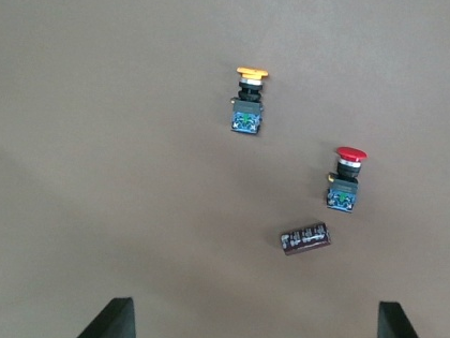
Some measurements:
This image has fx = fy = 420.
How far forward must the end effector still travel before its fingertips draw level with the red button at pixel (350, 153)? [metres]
0.356 metres.
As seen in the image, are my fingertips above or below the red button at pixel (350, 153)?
Below.
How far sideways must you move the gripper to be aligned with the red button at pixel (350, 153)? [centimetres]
9.2 centimetres to the right.
